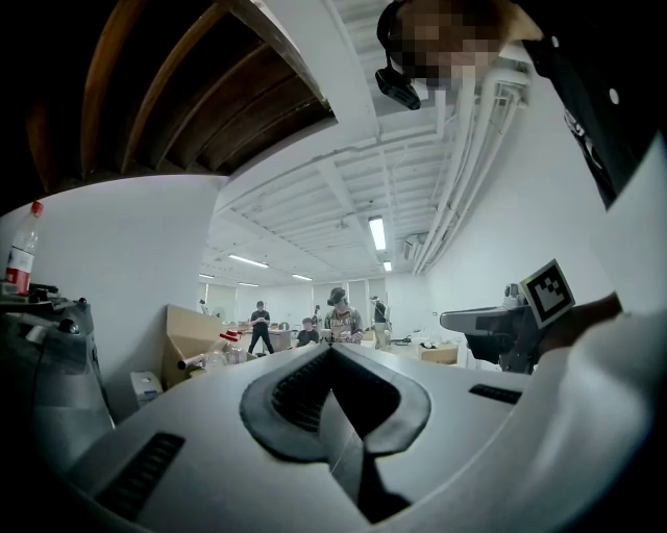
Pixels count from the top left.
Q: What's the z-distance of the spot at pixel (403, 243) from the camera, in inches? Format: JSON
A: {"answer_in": 138.2}
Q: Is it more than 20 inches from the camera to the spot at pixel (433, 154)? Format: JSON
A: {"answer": true}
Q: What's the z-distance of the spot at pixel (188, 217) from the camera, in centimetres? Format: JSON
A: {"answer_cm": 106.9}
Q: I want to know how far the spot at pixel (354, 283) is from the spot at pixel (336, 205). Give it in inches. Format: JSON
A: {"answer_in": 130.7}
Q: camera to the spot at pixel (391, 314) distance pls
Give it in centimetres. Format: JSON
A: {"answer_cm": 459.5}
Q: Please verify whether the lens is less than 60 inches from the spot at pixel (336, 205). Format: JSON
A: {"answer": false}
